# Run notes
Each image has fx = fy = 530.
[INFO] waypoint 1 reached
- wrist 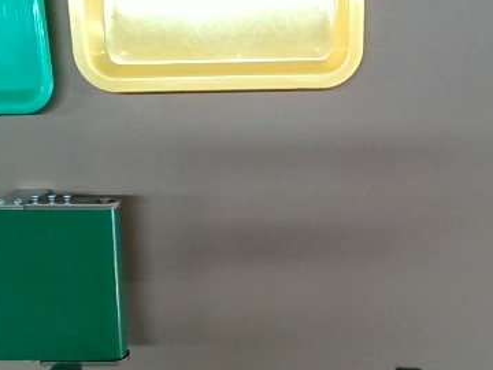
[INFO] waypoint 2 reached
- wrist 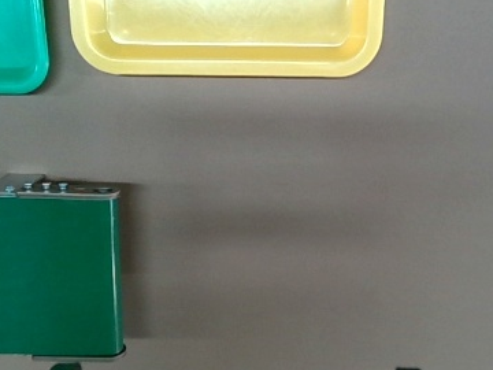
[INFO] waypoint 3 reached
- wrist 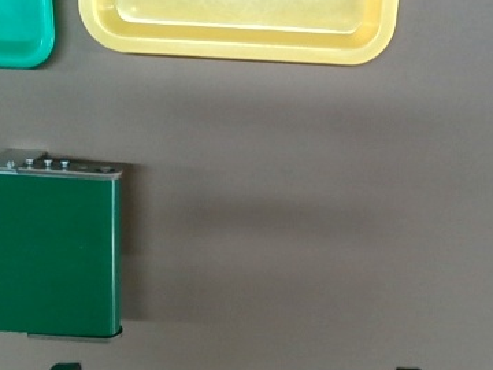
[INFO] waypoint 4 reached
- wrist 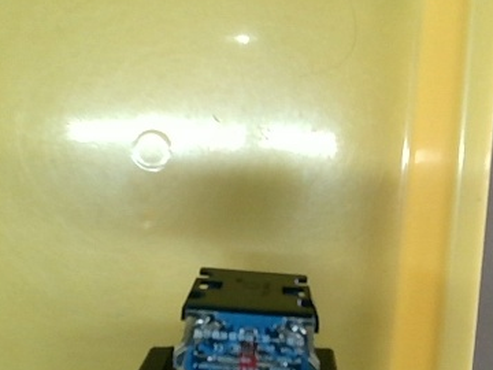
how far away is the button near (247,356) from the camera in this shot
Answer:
Roughly 132 millimetres.
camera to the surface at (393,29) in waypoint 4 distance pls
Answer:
The depth is 223 millimetres.
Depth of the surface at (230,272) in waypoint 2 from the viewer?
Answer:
The surface at (230,272) in waypoint 2 sits about 542 millimetres away.
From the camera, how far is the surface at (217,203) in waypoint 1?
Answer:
The camera is 547 millimetres from the surface at (217,203) in waypoint 1.
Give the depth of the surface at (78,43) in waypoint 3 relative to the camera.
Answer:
Its depth is about 482 millimetres.
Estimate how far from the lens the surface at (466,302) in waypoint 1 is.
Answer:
I'd say 560 millimetres.
